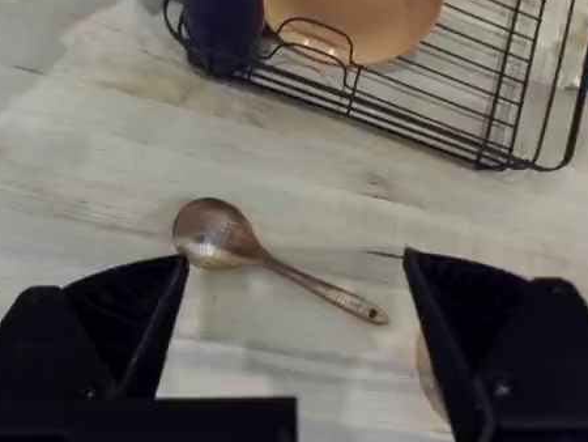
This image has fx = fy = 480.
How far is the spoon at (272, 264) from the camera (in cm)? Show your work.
Actual span ≈ 24.0 cm
Opposite edges: (176, 216), (387, 322)
Apparent span = √((387 - 176)² + (322 - 216)²) = 236 px
Depth = focal length × actual span / apparent span = 480 × 24.0 / 236 = 48.8 cm
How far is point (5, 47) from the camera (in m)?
0.46
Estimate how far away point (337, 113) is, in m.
0.52
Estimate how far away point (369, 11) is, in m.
0.47
